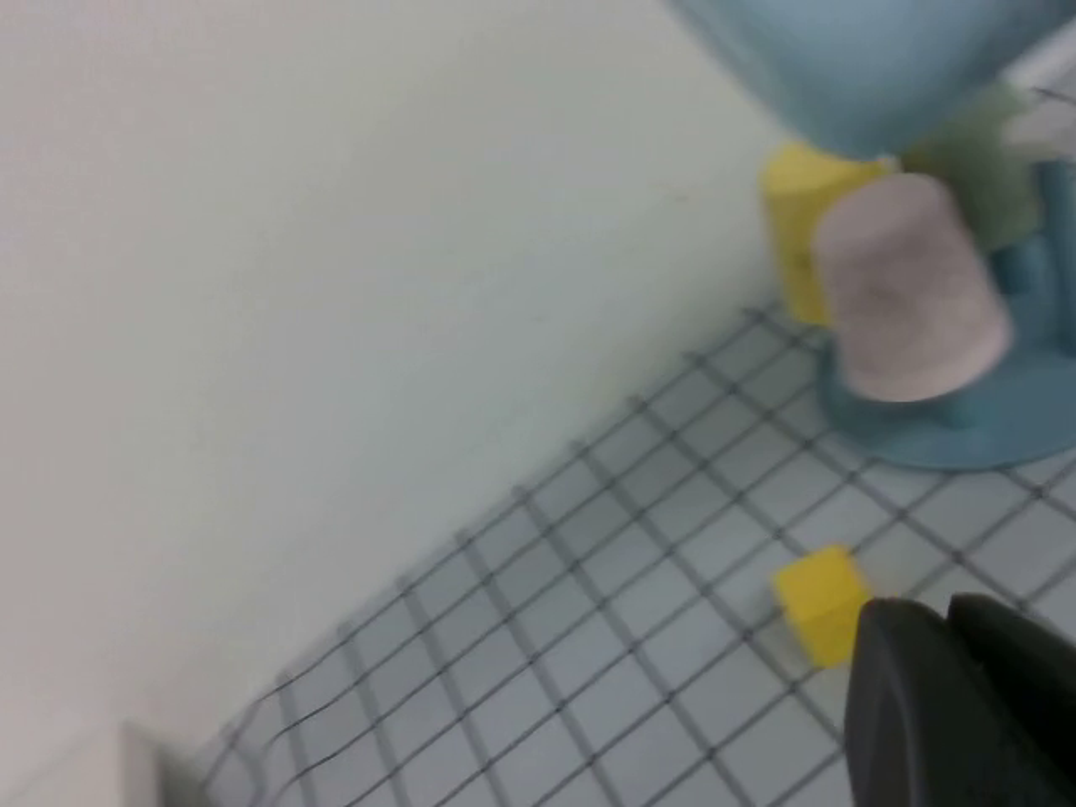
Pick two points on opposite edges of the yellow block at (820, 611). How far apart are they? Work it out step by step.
True size: about 3.8 cm
Endpoints: (792, 626), (866, 589)
Size in the image = sqrt((866 - 792)^2 + (626 - 589)^2) = 83 px
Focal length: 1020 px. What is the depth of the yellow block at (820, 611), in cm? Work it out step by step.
Distance from the camera = focal length * true size / size in the image = 1020 * 3.8 / 83 = 46.7 cm
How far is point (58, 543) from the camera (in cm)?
61.8
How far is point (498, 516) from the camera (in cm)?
72.1
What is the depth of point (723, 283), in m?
0.725
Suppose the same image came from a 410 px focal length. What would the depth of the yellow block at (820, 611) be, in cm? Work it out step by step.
Distance from the camera = focal length * true size / size in the image = 410 * 3.8 / 83 = 18.8 cm
